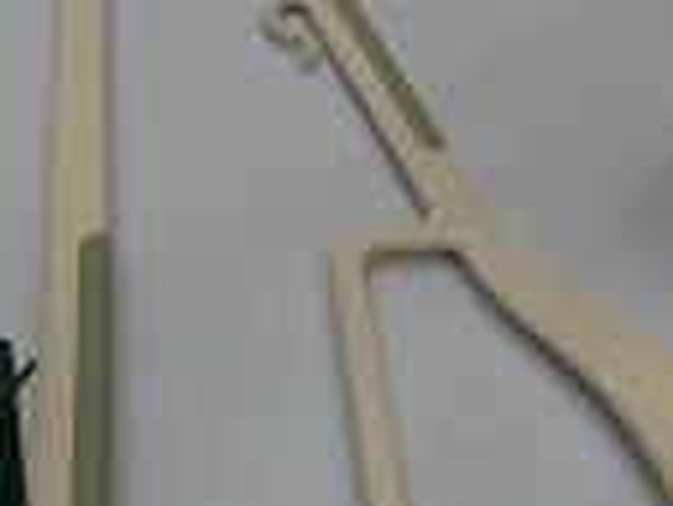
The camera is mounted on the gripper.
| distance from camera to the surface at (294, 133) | 261mm |
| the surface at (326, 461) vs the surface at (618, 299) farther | the surface at (618, 299) |
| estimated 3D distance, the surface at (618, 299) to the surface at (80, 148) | 118mm |
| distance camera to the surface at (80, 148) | 248mm |
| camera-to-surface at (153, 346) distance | 213mm |
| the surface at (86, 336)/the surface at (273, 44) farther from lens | the surface at (273, 44) |
